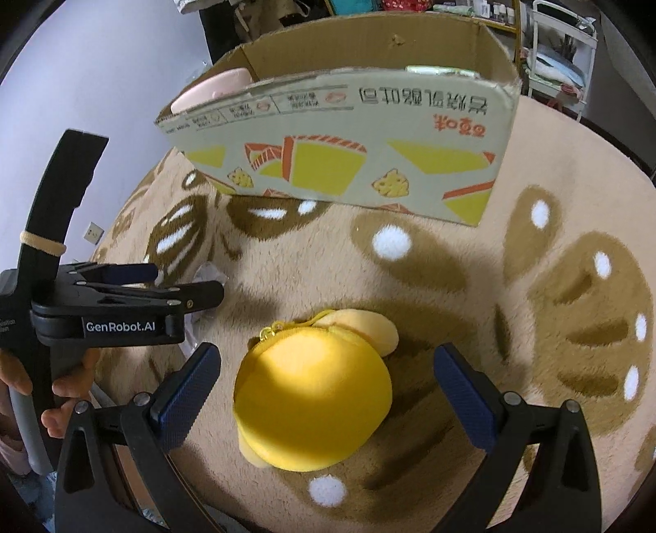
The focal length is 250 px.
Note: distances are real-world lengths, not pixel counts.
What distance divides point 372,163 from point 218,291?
0.130 m

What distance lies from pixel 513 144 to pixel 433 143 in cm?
15.7

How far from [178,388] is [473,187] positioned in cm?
17.0

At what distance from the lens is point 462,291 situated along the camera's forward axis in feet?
0.467

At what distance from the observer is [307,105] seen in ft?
0.353

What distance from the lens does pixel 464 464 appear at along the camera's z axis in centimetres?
10.2

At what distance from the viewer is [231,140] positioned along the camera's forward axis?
149mm

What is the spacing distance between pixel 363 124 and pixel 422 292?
0.104m

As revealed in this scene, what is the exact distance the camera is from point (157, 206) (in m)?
0.291

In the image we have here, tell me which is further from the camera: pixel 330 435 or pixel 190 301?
pixel 190 301

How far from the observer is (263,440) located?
103mm

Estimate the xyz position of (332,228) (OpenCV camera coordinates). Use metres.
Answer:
(0.004, -0.033, 0.188)

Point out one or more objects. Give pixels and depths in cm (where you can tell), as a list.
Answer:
- wall (102,81)
- round yellow plush pouch (311,404): 10.6 cm
- cardboard box (348,164): 14.3 cm
- white rack (561,45)
- pink plush (213,88): 13.9 cm

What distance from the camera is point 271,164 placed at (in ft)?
0.547

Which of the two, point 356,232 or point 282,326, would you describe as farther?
point 356,232

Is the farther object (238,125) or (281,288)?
(281,288)

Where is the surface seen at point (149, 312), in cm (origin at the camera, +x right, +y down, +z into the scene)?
(-8.4, 1.9, 9.7)

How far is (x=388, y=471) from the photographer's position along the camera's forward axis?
0.117 m
